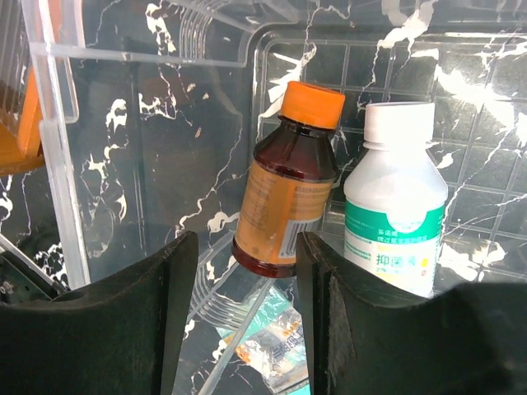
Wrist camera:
(1) On a centred gripper, which side is a bumper pad against the white bottle @ column 396, row 191 least needed, right or left?
Options: right | left
Solution: left
(2) Sorting the image centre and the white bottle @ column 396, row 191 by x descending, which comes first, the centre or the object?
Options: the object | the centre
Solution: the object
(3) Rejecting the object shown higher in the frame, which of the white bottle @ column 396, row 191 or the orange cap @ column 310, row 104 would be chosen?
Options: the orange cap | the white bottle
Solution: the white bottle
